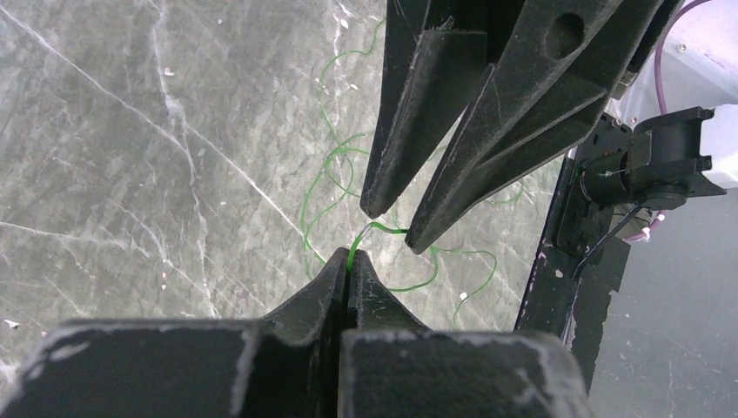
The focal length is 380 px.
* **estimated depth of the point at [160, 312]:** 0.341 metres
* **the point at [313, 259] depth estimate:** 0.383 metres
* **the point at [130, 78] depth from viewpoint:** 0.361 metres
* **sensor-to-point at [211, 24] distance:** 0.387 metres
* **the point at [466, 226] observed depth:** 0.433 metres
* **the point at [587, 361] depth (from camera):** 0.447 metres
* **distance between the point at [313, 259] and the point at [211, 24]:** 0.266 metres
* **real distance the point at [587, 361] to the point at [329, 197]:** 0.365 metres
